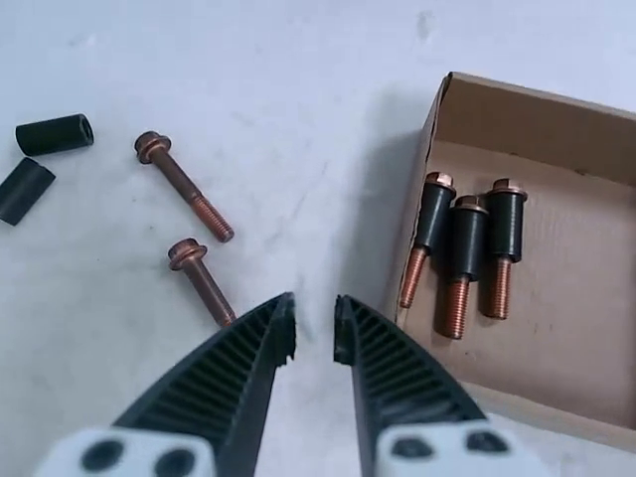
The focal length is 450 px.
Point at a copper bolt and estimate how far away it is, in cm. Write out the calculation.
Location: (151, 144)
Edge pixels: (140, 135), (230, 225)
Size in the image = √((230 - 140)² + (225 - 135)²) = 127 px
True size ≈ 6.9 cm
Depth = focal length × true size / size in the image = 450 × 6.9 / 127 = 24.4 cm
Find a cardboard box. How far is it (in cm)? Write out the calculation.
Location: (561, 355)
Edge pixels: (502, 412), (571, 98)
Size in the image = √((571 - 502)² + (412 - 98)²) = 321 px
True size ≈ 15.5 cm
Depth = focal length × true size / size in the image = 450 × 15.5 / 321 = 21.7 cm
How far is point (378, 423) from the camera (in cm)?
8.4
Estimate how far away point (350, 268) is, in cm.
24.6
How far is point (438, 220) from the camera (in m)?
0.234
